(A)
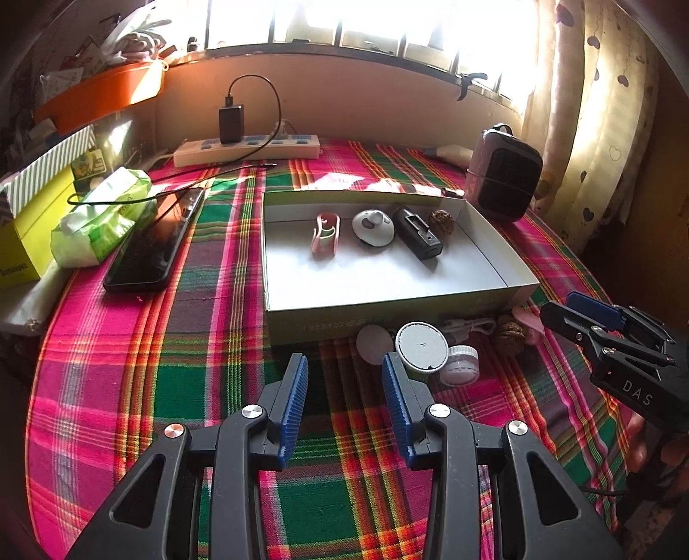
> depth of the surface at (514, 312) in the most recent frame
7.4 in
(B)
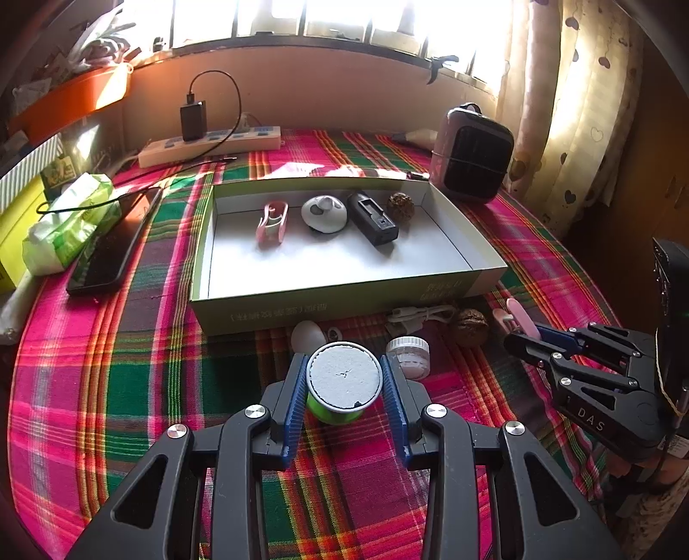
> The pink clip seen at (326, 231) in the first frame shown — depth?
9.3 in
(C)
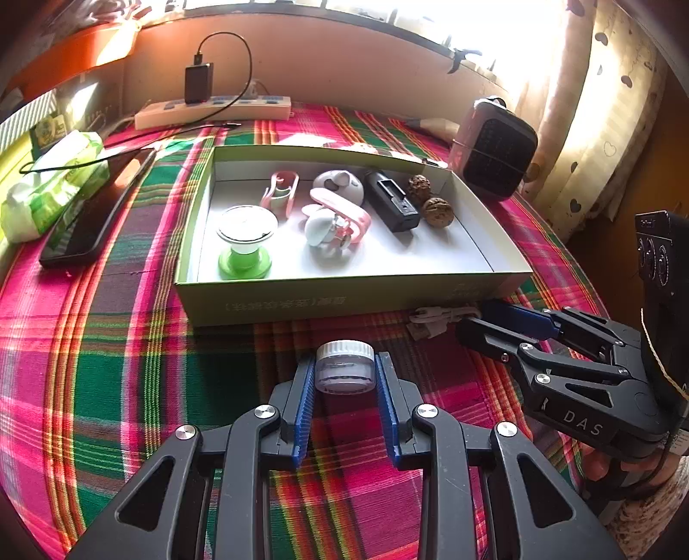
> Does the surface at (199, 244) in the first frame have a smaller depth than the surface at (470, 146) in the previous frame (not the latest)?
yes
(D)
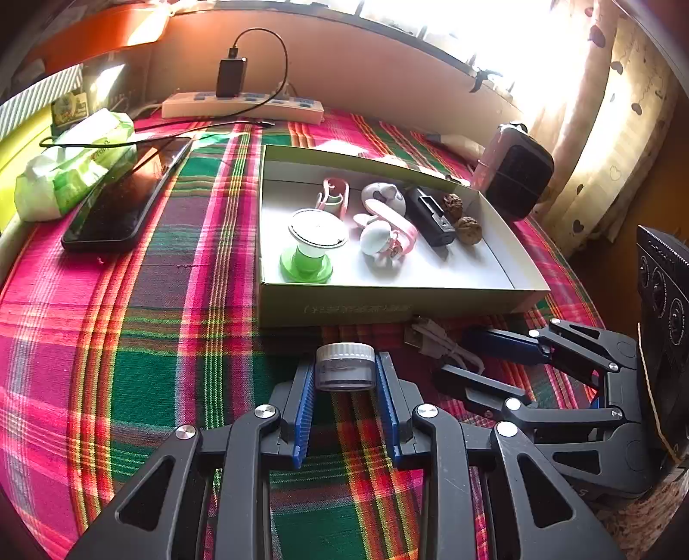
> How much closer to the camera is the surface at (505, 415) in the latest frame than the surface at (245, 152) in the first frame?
10.6 in
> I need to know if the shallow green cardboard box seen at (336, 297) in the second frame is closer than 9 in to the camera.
yes
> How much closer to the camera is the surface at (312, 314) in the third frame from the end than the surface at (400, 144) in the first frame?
14.9 in
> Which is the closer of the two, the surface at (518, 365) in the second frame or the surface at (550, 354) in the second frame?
the surface at (550, 354) in the second frame
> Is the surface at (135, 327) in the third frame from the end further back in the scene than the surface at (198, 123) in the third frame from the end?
no
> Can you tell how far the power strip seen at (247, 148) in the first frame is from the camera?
14.2 in
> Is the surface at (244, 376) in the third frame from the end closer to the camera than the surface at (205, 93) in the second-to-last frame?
yes
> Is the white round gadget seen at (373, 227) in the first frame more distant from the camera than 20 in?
no
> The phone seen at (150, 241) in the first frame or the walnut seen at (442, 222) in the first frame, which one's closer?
the phone
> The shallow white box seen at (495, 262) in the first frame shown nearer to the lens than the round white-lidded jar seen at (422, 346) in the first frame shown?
no
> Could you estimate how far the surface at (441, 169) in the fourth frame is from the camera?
15.0 in
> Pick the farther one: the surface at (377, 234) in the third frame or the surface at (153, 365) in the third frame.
the surface at (377, 234) in the third frame
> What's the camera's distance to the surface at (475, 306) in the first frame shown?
7.5 in
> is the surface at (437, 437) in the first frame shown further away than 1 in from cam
yes
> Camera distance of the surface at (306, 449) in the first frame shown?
5.0 in
